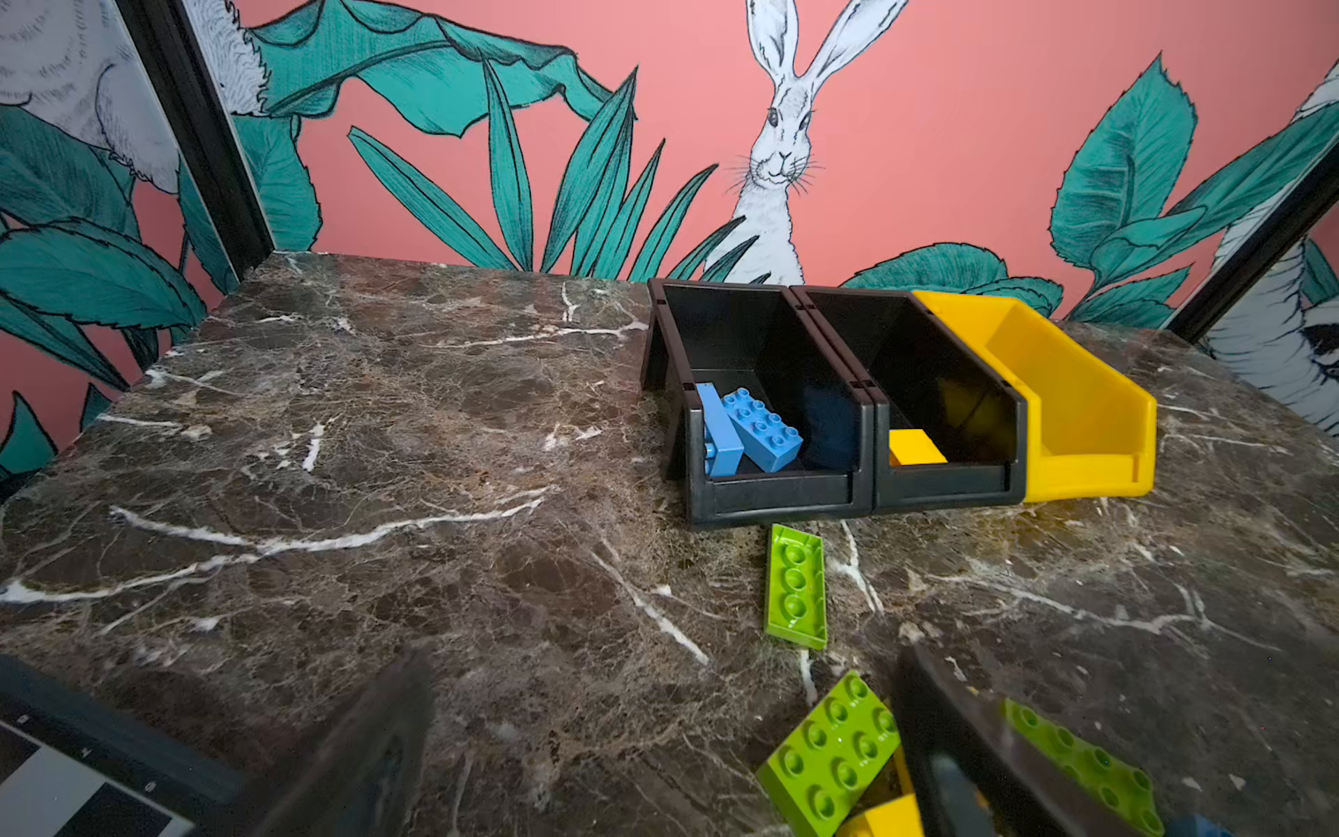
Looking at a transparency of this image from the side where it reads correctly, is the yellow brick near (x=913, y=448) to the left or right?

Right.

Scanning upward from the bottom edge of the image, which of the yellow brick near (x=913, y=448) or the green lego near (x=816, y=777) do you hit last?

The yellow brick.

